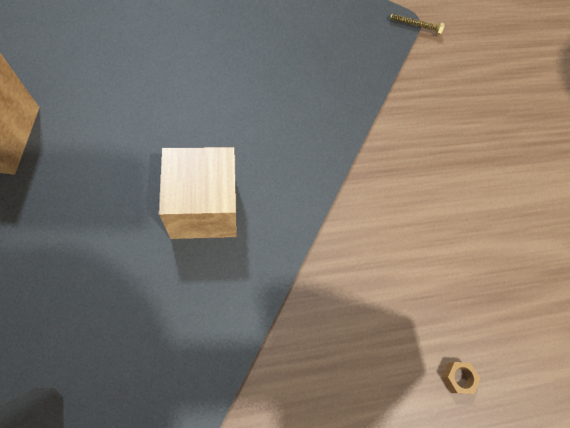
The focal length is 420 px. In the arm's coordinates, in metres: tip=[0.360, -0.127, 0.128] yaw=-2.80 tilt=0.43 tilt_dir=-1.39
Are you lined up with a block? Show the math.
Block: pixel (198, 193)
Where the gripper would land: (294, 412)
Error right in the picture ≈ -0.033 m
Error up in the picture ≈ 0.065 m
Picture right, in the arm's axes = (cos(yaw), sin(yaw)) = (cos(-2.80), sin(-2.80)) = (-0.942, -0.335)
Picture up, in the arm's axes = (-sin(yaw), cos(yaw)) = (0.335, -0.942)
Move = error right × picture right + error up × picture up = -0.033 × (-0.942, -0.335) + 0.065 × (0.335, -0.942) = (0.053, -0.050) m
New position = tip + move = (0.360, -0.127) + (0.053, -0.050) = (0.413, -0.177) m
Length of the move = √(0.053² + (-0.050)²) = 0.073 m
Lined up (within 0.02 m)? 0.073 ≥ 0.02, so no
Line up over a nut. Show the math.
Nut: pixel (469, 375)
Where the gripper would land: (294, 412)
Error right in the picture ≈ 0.059 m
Error up in the picture ≈ 0.011 m
Picture right, in the arm's axes = (cos(yaw), sin(yaw)) = (cos(-2.80), sin(-2.80)) = (-0.942, -0.335)
Picture up, in the arm's axes = (-sin(yaw), cos(yaw)) = (0.335, -0.942)
Move = error right × picture right + error up × picture up = 0.059 × (-0.942, -0.335) + 0.011 × (0.335, -0.942) = (-0.052, -0.030) m
New position = tip + move = (0.360, -0.127) + (-0.052, -0.030) = (0.308, -0.157) m
Length of the move = √((-0.052)² + (-0.030)²) = 0.060 m
Lined up before the move (within 0.02 m)? 0.060 ≥ 0.02, so no
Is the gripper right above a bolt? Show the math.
Bolt: pixel (419, 23)
Where the gripper would land: (294, 412)
Error right in the picture ≈ 0.060 m
Error up in the picture ≈ 0.165 m
Picture right, in the arm's axes = (cos(yaw), sin(yaw)) = (cos(-2.80), sin(-2.80)) = (-0.942, -0.335)
Picture up, in the arm's axes = (-sin(yaw), cos(yaw)) = (0.335, -0.942)
Move = error right × picture right + error up × picture up = 0.060 × (-0.942, -0.335) + 0.165 × (0.335, -0.942) = (-0.001, -0.176) m
New position = tip + move = (0.360, -0.127) + (-0.001, -0.176) = (0.359, -0.303) m
Length of the move = √((-0.001)² + (-0.176)²) = 0.176 m
Lined up (within 0.02 m)? 0.176 ≥ 0.02, so no
